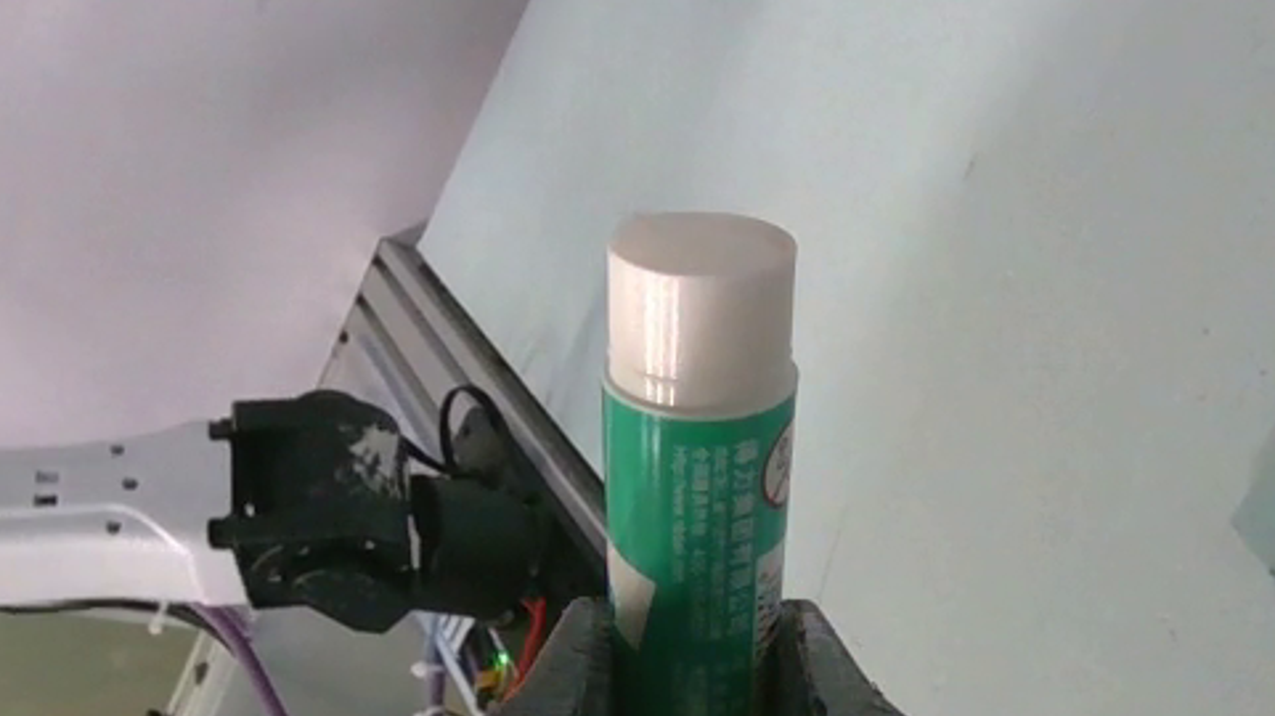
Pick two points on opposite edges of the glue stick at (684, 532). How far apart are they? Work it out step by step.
Actual size ≈ 1.8 cm
Endpoints: (612, 530), (784, 535)
Apparent size = √((784 - 612)² + (535 - 530)²) = 172 px
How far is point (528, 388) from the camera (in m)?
0.590
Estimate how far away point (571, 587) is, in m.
0.516
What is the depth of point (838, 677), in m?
0.114
